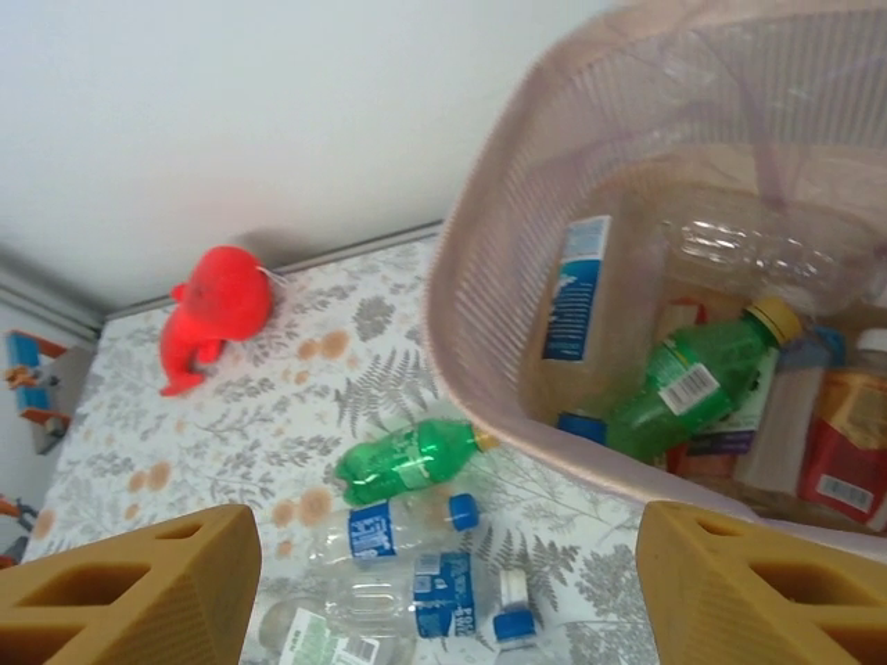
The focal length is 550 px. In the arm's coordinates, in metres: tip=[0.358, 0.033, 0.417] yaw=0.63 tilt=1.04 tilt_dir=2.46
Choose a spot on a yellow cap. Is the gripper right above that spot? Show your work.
Yellow cap: pixel (779, 320)
Spot straight below the gripper: (667, 619)
Error right in the picture ≈ 0.109 m
Error up in the picture ≈ 0.153 m
Picture right, in the arm's axes = (cos(yaw), sin(yaw)) = (cos(0.63), sin(0.63)) = (0.808, 0.589)
Picture up, in the arm's axes = (-sin(yaw), cos(yaw)) = (-0.589, 0.808)
Move = error right × picture right + error up × picture up = 0.109 × (0.808, 0.589) + 0.153 × (-0.589, 0.808) = (-0.002, 0.188) m
New position = tip + move = (0.358, 0.033) + (-0.002, 0.188) = (0.356, 0.221) m
Length of the move = √((-0.002)² + 0.188²) = 0.188 m
Lined up (within 0.02 m)? 0.188 ≥ 0.02, so no
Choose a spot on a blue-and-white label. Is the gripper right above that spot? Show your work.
Blue-and-white label: pixel (575, 297)
Spot straight below the gripper: (667, 619)
Error right in the picture ≈ 0.000 m
Error up in the picture ≈ 0.162 m
Picture right, in the arm's axes = (cos(yaw), sin(yaw)) = (cos(0.63), sin(0.63)) = (0.808, 0.589)
Picture up, in the arm's axes = (-sin(yaw), cos(yaw)) = (-0.589, 0.808)
Move = error right × picture right + error up × picture up = 0.000 × (0.808, 0.589) + 0.162 × (-0.589, 0.808) = (-0.095, 0.131) m
New position = tip + move = (0.358, 0.033) + (-0.095, 0.131) = (0.263, 0.164) m
Length of the move = √((-0.095)² + 0.131²) = 0.162 m
Lined up (within 0.02 m)? 0.162 ≥ 0.02, so no
